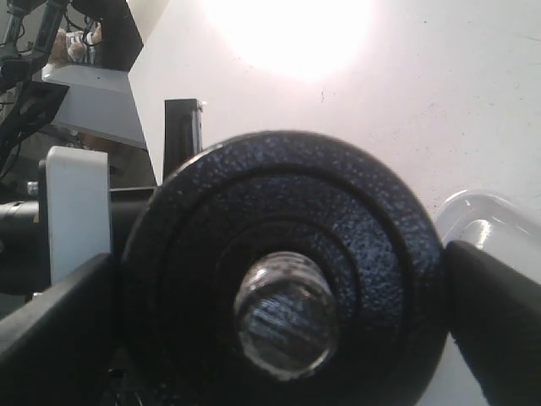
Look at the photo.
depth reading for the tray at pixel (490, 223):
296 mm
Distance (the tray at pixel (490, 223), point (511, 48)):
118 mm
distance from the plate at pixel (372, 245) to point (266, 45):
350 mm
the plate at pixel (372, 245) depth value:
97 mm
